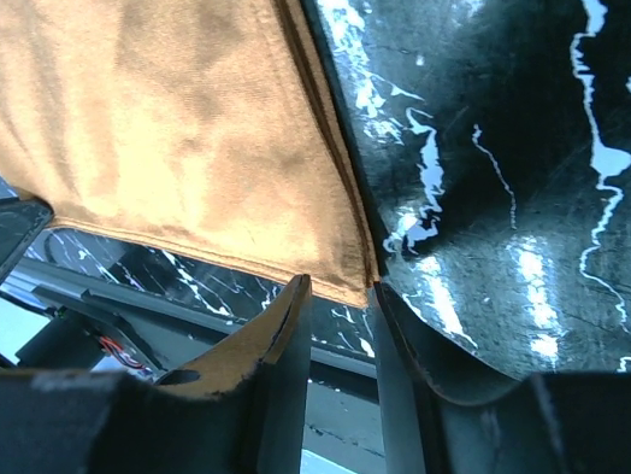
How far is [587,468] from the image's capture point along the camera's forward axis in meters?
0.03

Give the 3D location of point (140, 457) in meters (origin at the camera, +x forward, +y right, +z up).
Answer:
(0.038, -0.014, -0.018)

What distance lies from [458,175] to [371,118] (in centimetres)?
2.6

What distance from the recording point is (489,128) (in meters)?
0.10

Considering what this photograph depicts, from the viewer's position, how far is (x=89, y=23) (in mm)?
150

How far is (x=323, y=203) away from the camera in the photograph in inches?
5.60

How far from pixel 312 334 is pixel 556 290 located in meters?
0.13

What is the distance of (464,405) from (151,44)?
13.6cm

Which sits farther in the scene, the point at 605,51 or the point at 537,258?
the point at 537,258

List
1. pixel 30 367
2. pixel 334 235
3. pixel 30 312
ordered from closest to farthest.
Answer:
1. pixel 334 235
2. pixel 30 367
3. pixel 30 312

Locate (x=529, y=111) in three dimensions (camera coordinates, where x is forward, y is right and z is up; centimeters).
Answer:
(9.2, 4.3, 2.5)

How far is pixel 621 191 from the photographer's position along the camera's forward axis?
0.302 feet

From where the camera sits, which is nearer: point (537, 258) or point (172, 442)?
point (172, 442)

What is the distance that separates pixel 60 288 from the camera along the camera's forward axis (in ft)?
1.60

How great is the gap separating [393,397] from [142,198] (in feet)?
0.53

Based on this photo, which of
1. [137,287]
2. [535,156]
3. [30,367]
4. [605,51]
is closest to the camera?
[605,51]

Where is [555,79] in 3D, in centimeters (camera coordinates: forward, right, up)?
(8.5, 4.5, 3.0)

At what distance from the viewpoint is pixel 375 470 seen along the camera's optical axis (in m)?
0.31

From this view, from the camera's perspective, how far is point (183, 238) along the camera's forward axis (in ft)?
0.71

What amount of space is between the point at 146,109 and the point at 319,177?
71 millimetres

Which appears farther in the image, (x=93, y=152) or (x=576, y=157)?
(x=93, y=152)

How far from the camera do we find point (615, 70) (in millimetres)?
78

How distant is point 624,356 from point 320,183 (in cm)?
9.6
